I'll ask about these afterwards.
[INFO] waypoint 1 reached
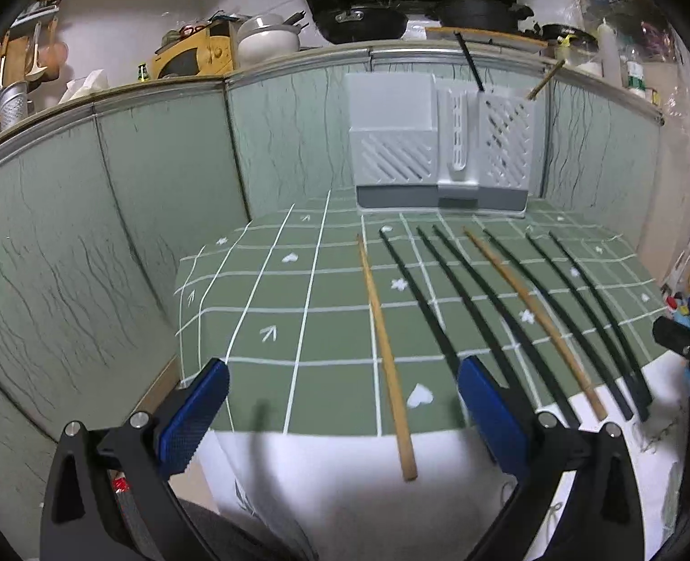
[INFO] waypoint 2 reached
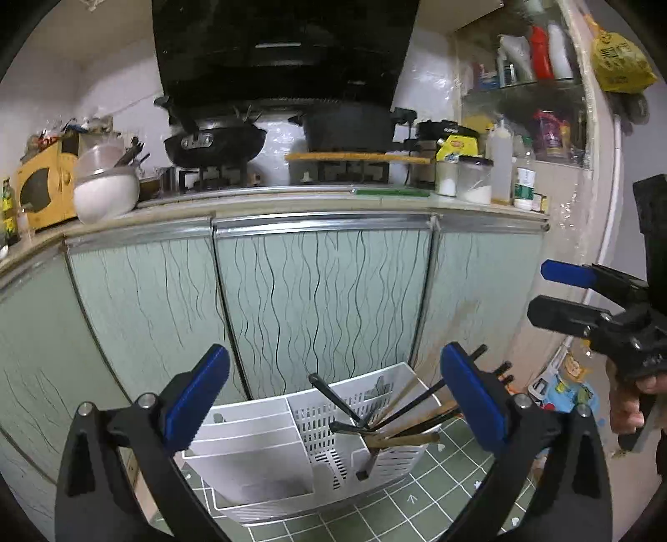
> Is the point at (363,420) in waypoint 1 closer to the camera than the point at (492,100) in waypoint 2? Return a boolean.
True
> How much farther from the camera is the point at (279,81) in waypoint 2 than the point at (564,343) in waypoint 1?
565 mm.
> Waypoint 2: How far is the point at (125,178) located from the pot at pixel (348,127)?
Approx. 579 mm.
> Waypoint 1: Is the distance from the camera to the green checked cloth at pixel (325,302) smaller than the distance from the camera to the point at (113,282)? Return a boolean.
True
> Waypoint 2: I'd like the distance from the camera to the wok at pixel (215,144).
Approx. 539 mm.
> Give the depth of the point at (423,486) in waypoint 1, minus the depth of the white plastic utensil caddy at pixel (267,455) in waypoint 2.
-70 mm.
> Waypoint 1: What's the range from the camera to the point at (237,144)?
Approx. 759 mm.
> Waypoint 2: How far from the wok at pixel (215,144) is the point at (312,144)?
Approx. 286 mm.
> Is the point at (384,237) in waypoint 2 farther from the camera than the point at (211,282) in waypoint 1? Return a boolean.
True
